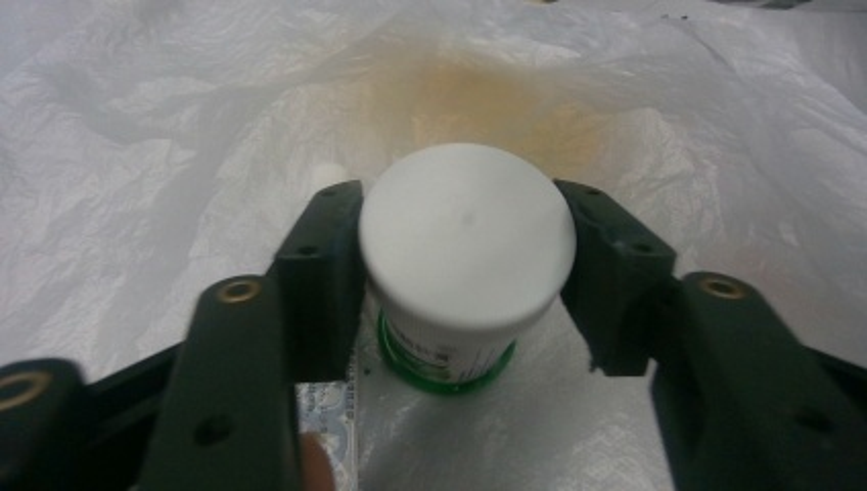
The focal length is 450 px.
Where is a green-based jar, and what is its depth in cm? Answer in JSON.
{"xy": [465, 240], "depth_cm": 7.3}
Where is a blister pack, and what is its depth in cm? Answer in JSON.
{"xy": [328, 420], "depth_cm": 9.9}
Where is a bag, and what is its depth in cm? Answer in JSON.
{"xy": [154, 131], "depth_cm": 15.3}
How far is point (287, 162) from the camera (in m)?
0.150
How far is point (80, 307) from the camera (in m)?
0.117
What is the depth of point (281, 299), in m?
0.069
